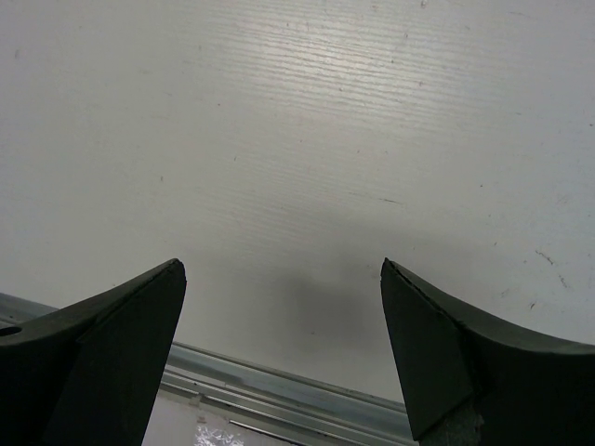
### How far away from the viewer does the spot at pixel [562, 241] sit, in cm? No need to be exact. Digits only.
25

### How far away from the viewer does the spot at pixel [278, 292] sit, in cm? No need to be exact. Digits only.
28

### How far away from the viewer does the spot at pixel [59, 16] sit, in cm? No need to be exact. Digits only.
26

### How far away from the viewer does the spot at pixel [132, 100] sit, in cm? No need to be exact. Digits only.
27

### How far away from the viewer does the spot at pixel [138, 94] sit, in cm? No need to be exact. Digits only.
27

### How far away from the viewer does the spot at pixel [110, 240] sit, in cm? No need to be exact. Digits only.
30

